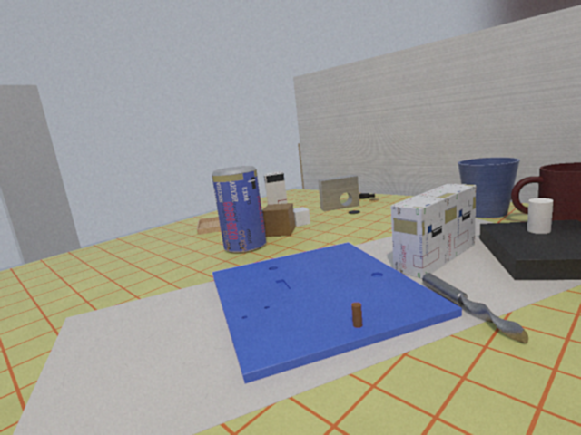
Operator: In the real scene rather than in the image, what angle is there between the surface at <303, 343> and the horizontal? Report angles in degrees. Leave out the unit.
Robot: 0
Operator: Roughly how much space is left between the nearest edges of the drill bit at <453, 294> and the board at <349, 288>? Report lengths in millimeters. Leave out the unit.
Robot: 6
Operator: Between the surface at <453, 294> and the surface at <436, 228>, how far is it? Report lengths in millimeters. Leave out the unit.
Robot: 87
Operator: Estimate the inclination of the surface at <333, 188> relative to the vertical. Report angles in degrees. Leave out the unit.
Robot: 0
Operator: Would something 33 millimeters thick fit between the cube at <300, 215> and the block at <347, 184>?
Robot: yes
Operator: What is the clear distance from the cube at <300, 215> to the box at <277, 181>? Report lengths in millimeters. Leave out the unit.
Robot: 77
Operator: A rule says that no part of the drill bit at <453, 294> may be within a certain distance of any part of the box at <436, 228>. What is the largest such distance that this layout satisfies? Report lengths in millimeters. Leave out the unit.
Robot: 11
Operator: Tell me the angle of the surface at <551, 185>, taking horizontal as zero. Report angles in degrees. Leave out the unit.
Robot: 90
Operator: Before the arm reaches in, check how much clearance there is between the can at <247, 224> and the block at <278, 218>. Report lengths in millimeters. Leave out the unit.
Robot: 16
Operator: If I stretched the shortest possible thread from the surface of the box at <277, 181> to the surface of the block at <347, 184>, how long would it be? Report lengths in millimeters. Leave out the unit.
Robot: 67
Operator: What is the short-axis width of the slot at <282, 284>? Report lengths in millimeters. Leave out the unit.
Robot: 10
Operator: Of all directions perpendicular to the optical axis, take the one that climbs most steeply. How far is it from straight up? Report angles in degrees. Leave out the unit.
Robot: 14
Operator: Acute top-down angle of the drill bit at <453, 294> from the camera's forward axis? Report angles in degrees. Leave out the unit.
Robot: 13
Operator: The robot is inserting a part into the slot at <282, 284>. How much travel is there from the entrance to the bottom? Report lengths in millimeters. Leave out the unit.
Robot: 3
